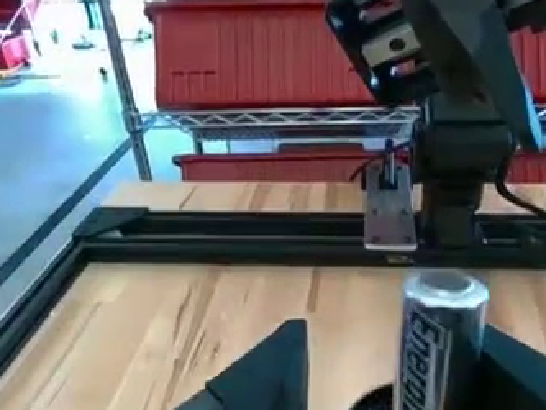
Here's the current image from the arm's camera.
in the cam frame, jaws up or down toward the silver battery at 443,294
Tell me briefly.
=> Go up.
